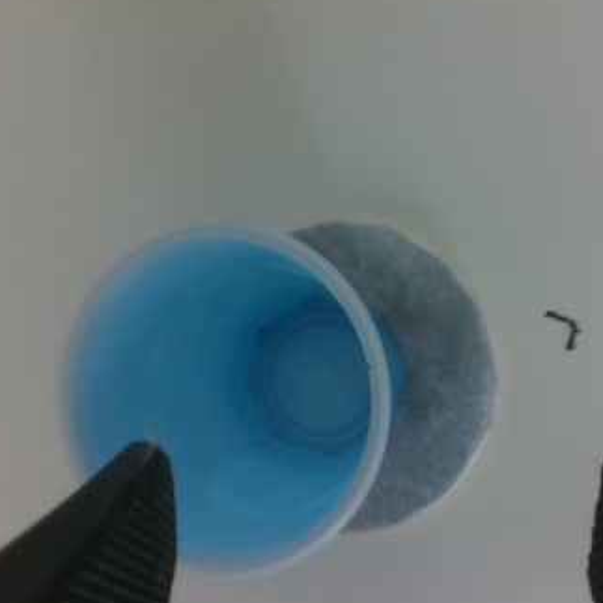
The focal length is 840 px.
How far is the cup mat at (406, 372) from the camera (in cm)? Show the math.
True size ≈ 8.4 cm
Edge pixels: (382, 226), (429, 502)
Size in pixels = √((429 - 382)² + (502 - 226)²) = 280 px
Distance = focal length · true size / size in pixels = 840 · 8.4 / 280 = 25.2 cm
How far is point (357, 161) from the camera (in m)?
0.27
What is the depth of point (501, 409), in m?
0.25
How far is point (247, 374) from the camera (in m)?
0.26
